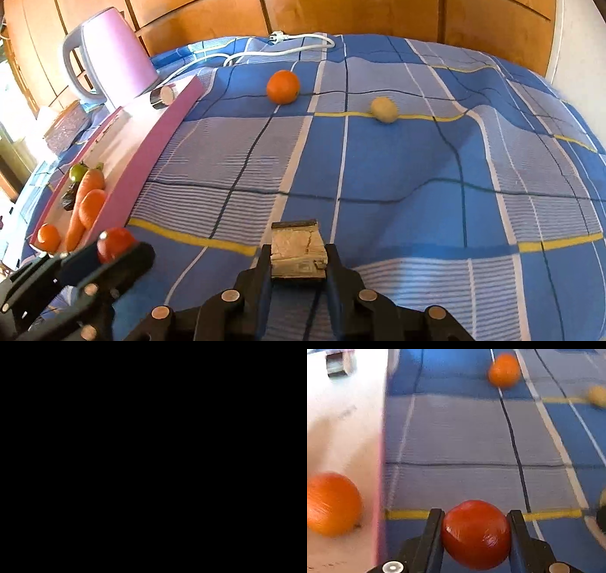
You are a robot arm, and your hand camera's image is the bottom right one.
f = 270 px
Question: How far off is the orange at (329, 503) from the red tomato at (476, 534)? Give it in m. Reply in plain English.
Answer: Roughly 0.085 m in a straight line.

Question: Compared to 0.01 m, is the red tomato at (476, 534) wider? Return a boolean.
Answer: True

Question: I need to know which of the red tomato at (476, 534) and the orange at (329, 503) is farther from the camera. Reply in plain English.
Answer: The orange, by depth.

